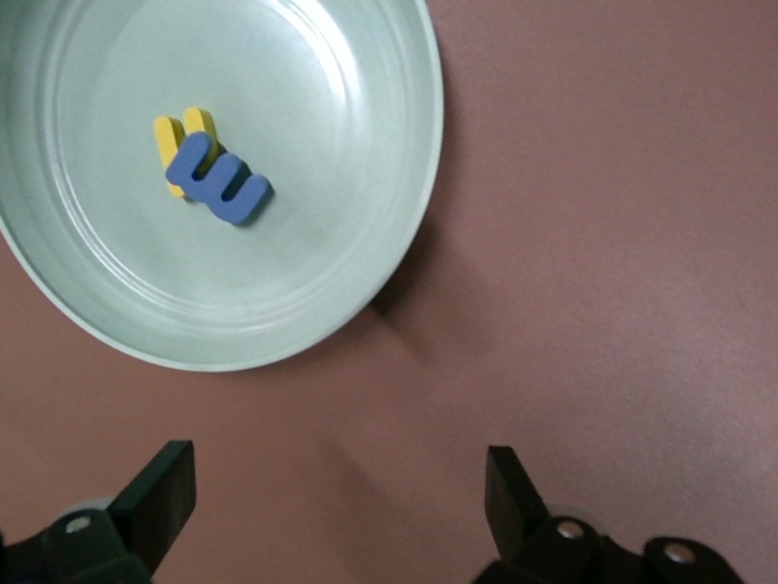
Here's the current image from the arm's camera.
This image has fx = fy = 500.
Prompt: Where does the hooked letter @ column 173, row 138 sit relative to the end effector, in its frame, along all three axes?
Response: Left 7.3 cm; up 11.8 cm; forward 5.1 cm

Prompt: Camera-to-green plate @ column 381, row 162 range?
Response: 19.6 cm

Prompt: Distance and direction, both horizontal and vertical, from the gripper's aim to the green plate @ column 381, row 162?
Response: Right 1.4 cm; up 10.6 cm

